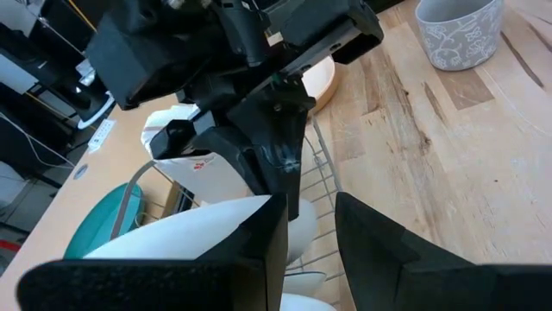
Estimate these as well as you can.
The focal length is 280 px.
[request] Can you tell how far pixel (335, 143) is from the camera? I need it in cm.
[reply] 46.5cm from the camera.
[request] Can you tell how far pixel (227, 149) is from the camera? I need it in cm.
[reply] 18.6cm from the camera.
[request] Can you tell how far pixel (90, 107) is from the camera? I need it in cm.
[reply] 202.0cm from the camera.
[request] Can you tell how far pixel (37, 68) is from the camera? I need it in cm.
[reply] 180.7cm from the camera.
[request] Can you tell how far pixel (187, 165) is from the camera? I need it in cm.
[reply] 34.9cm from the camera.
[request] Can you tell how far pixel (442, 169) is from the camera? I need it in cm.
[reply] 34.5cm from the camera.
